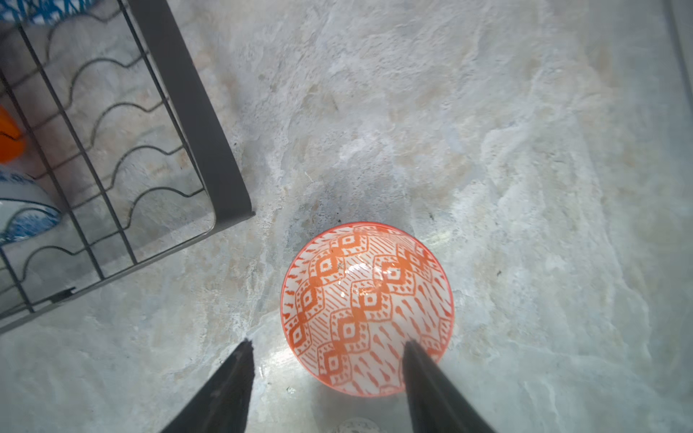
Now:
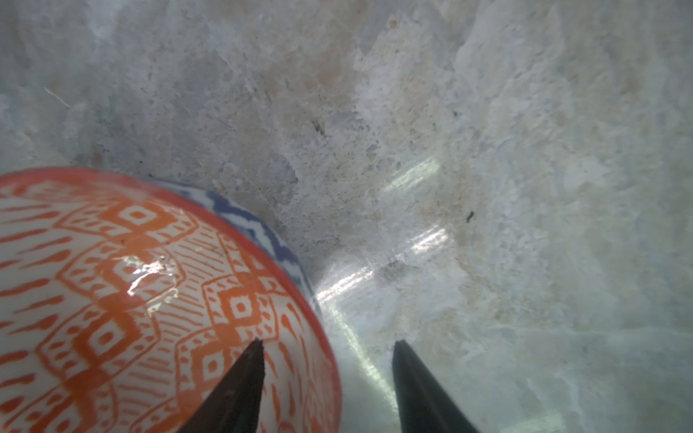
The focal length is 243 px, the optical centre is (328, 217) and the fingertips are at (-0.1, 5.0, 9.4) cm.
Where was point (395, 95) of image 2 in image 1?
[470, 210]
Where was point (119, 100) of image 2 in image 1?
[339, 184]
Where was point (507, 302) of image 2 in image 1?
[515, 326]
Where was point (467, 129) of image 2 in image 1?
[501, 231]
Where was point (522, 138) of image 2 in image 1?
[526, 240]
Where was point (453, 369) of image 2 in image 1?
[481, 366]
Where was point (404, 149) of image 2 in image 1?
[470, 234]
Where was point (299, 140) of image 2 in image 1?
[420, 220]
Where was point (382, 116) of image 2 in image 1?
[462, 217]
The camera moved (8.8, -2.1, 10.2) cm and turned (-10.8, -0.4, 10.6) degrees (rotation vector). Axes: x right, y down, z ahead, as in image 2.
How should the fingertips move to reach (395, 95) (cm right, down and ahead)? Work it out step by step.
Match in image 1: (470, 210)
Lens distortion: small
Corrected for the turn = (470, 210) rotated by (10.8, 0.4, -10.6) degrees = (469, 136)
Disparity in x = 469 − 395 = 74 px
Pixels from centre = 469 − 328 = 141 px
Depth = (focal length × move right − pixels from centre × move ahead) ÷ disparity = (243 × 8.8 − 141 × 10.2) ÷ 74 = (2138.4 − 1438.2) ÷ 74 = 700.2 ÷ 74 = 9.5 cm
Right of the camera ≈ 2.6 cm
Down from the camera ≈ -4.4 cm
From the fingertips = (right, down, depth) − fingertips = (2.6, -4.4, 9.5) − (-0.1, 5.0, 9.4) = (2.7, -9.4, 0.1) cm
Is that point where the fingertips would close? no
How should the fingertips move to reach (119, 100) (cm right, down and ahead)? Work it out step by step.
Match in image 1: (339, 184)
Lens distortion: small
Corrected for the turn = (339, 184) rotated by (10.8, 0.4, -10.6) degrees = (330, 134)
Disparity in x = 330 − 119 = 211 px
Pixels from centre = 330 − 328 = 2 px
Depth = (focal length × move right − pixels from centre × move ahead) ÷ disparity = (243 × 8.8 − 2 × 10.2) ÷ 211 = (2138.4 − 20.4) ÷ 211 = 2118 ÷ 211 = 10.0 cm
Right of the camera ≈ -8.6 cm
Down from the camera ≈ -4.5 cm
From the fingertips = (right, down, depth) − fingertips = (-8.6, -4.5, 10.0) − (-0.1, 5.0, 9.4) = (-8.5, -9.5, 0.6) cm
Is that point where the fingertips would close? no
